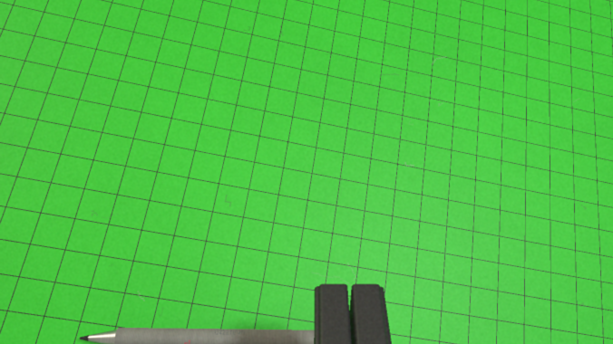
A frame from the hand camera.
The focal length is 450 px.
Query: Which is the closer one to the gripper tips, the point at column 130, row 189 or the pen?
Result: The pen
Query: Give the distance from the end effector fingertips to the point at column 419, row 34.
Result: 16.7 cm
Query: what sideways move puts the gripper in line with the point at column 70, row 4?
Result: Left by 12.3 cm
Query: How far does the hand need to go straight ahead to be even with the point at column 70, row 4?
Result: 14.1 cm
